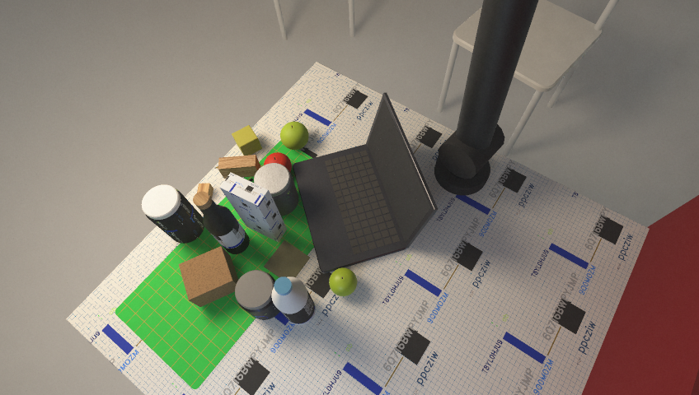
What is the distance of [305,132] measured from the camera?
1027 millimetres

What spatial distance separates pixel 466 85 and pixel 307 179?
449mm

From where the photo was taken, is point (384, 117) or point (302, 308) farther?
point (384, 117)

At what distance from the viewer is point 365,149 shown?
104.5cm

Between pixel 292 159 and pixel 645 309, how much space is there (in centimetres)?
82.2

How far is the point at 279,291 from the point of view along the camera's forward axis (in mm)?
688

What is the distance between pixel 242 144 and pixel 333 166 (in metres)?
0.237

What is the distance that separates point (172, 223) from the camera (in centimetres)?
85.8

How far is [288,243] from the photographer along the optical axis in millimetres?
946

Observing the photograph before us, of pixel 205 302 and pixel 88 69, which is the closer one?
pixel 205 302

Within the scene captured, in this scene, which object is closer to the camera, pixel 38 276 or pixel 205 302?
pixel 205 302

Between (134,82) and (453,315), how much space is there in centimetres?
208.1

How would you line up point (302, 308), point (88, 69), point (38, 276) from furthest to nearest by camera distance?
point (88, 69) → point (38, 276) → point (302, 308)

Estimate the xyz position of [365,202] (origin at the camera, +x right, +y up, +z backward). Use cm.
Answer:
(3.9, -1.3, -97.4)

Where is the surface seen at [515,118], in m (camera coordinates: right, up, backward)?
(0.804, 0.381, -1.945)

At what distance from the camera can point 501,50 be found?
2.081 ft

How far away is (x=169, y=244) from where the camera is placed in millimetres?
960

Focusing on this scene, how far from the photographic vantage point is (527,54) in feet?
4.970

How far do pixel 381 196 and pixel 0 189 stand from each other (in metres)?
1.937

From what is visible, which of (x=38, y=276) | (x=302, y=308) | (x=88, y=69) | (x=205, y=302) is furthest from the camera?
(x=88, y=69)

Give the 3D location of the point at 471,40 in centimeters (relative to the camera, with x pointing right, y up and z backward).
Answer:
(47.5, 60.9, -156.0)

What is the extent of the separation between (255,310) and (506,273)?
0.548m

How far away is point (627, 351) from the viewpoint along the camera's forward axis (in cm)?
71.3
